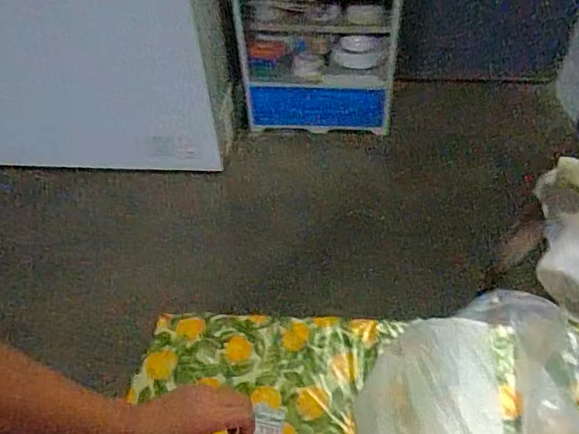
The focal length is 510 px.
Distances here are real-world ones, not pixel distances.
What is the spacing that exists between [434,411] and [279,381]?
228 mm

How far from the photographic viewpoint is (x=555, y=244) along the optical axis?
1050mm

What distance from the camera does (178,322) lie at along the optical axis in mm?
849

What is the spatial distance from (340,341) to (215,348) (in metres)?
0.20

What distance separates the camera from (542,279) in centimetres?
107.1

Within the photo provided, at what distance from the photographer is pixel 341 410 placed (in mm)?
733

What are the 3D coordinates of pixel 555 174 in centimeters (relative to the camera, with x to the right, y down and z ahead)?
(61.5, -9.9, 113.9)

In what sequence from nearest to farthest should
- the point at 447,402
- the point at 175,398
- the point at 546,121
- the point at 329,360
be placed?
1. the point at 175,398
2. the point at 447,402
3. the point at 329,360
4. the point at 546,121

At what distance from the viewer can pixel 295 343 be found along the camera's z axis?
0.81 meters

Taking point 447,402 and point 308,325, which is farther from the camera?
point 308,325

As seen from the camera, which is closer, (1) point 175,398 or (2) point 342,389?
(1) point 175,398

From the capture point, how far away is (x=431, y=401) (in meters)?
0.71

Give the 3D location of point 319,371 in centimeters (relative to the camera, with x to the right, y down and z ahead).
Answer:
(4.7, 23.3, 77.1)

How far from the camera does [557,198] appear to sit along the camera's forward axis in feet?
3.79

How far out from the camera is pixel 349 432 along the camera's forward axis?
2.341 feet

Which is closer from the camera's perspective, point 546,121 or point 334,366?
point 334,366

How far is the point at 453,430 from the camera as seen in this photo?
68.3 centimetres

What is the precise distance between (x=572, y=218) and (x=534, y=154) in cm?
85.8

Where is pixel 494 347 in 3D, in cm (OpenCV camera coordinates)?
(31.8, 20.3, 77.4)

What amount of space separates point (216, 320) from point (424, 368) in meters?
0.34

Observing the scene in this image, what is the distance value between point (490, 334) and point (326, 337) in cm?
25.7

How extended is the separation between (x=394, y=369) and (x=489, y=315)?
183mm

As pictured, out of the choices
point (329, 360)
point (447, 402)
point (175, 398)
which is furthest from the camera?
point (329, 360)
